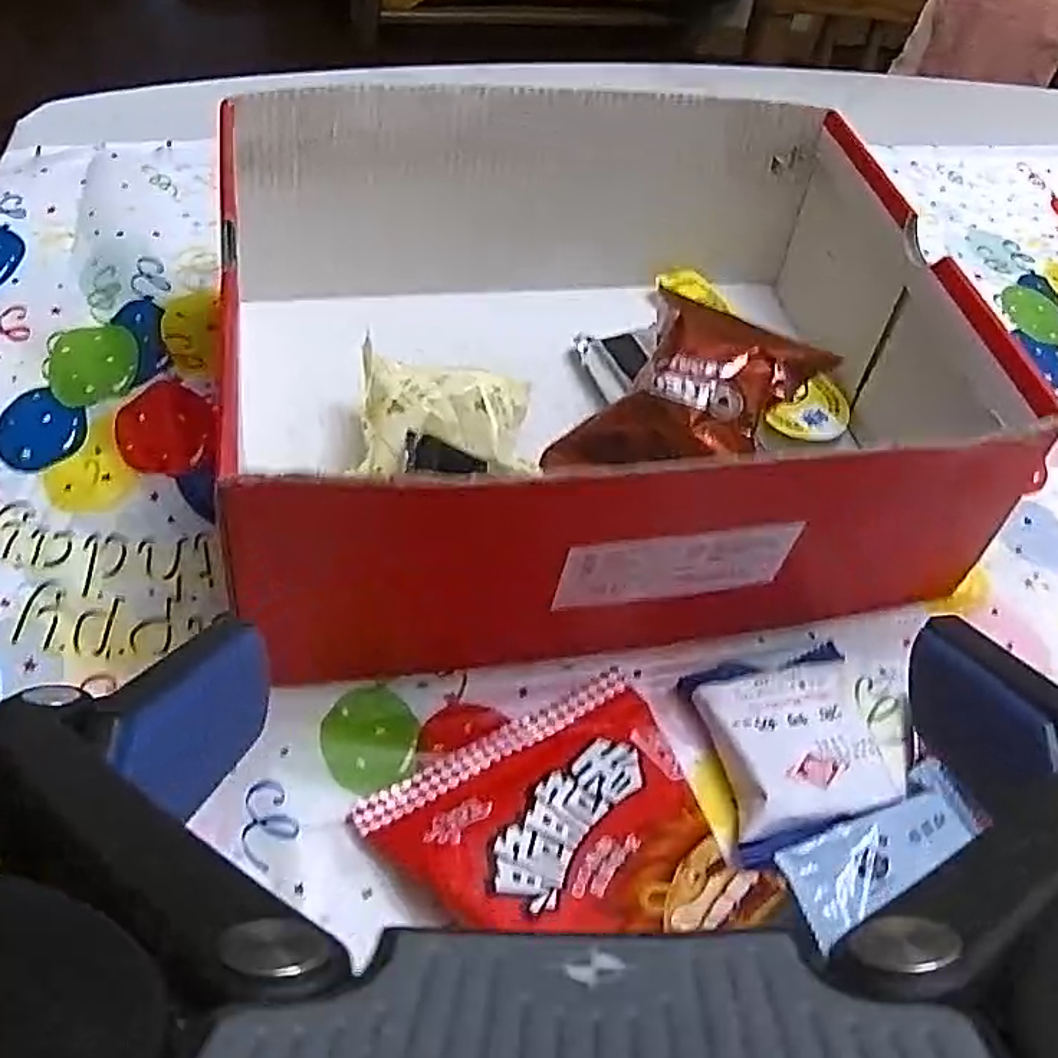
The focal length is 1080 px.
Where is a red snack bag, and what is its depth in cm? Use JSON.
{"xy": [568, 833], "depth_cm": 29.9}
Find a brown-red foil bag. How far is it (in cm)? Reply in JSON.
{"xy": [690, 394], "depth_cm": 38.7}
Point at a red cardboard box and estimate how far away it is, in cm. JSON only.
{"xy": [647, 552], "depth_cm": 33.0}
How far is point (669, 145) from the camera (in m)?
0.487
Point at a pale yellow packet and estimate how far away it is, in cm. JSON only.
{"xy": [439, 408], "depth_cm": 39.1}
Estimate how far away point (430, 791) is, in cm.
31.6
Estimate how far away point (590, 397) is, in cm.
47.5
